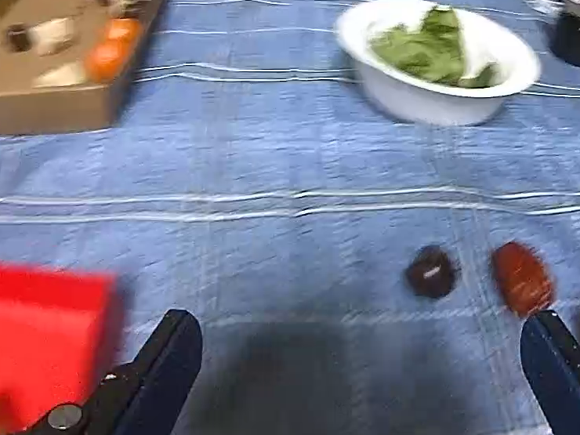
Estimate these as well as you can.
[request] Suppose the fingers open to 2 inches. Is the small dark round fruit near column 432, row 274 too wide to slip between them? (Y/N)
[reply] N
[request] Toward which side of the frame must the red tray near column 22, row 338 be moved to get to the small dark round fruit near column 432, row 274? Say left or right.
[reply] Right
